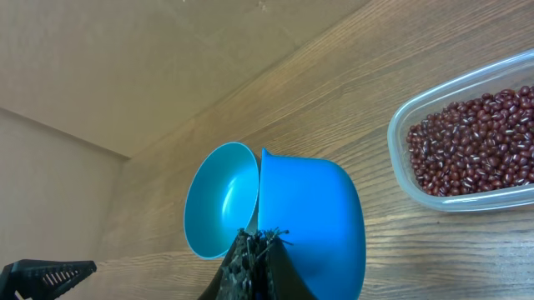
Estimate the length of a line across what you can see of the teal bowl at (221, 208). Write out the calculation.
Real span ≈ 16.3 cm
Edge pixels: (217, 257), (225, 144)
Apparent span = √((225 − 217)² + (257 − 144)²) = 113 px
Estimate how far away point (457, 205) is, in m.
0.216
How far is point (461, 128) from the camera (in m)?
0.246
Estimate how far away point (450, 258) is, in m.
0.260
